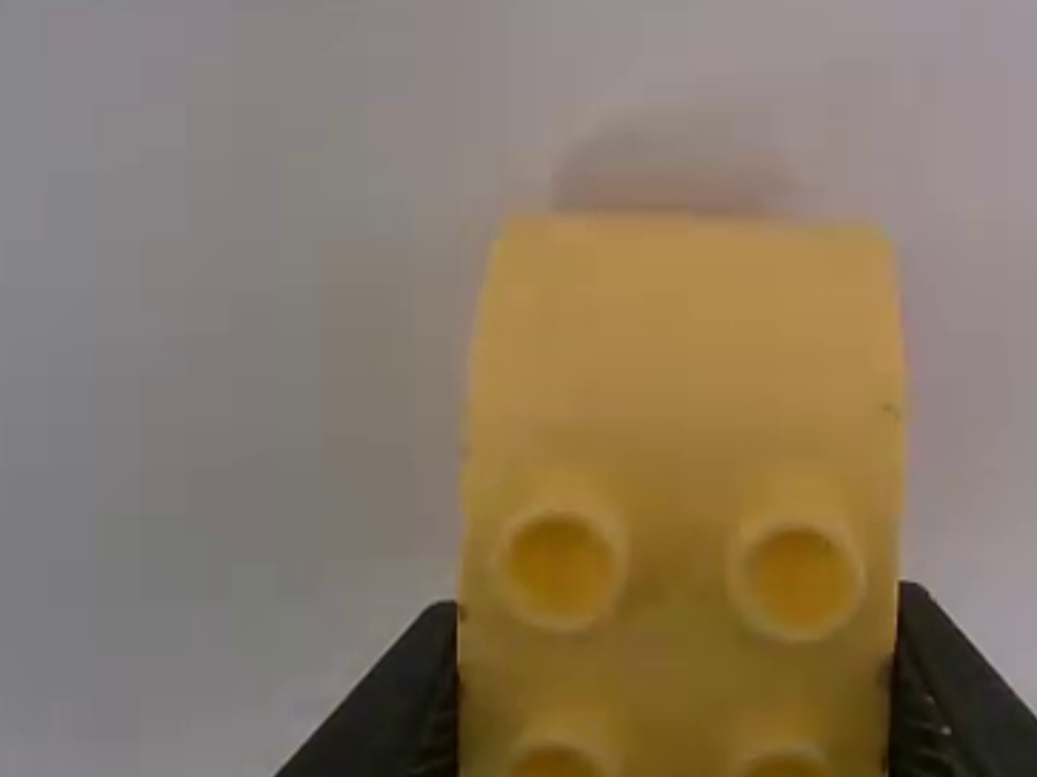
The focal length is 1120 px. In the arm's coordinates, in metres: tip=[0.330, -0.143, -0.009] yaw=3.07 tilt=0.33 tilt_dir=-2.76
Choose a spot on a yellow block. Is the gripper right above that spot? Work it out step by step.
Yellow block: pixel (684, 384)
Going straight down, the gripper lands at: (672, 655)
Offset right in the picture: about 0.000 m
Offset up in the picture: about 0.027 m
Picture right, in the arm's axes = (cos(yaw), sin(yaw)) = (cos(3.07), sin(3.07)) = (-0.997, 0.072)
Picture up, in the arm's axes = (-sin(yaw), cos(yaw)) = (-0.072, -0.997)
Move = offset right * picture right + offset up * picture up = 0.000 * (-0.997, 0.072) + 0.027 * (-0.072, -0.997) = (-0.002, -0.027) m
New position = tip + move = (0.330, -0.143) + (-0.002, -0.027) = (0.328, -0.170) m
Length of the move = sqrt((-0.002)^2 + (-0.027)^2) = 0.027 m
Lined up (within 0.02 m)? 0.027 >= 0.02, so no
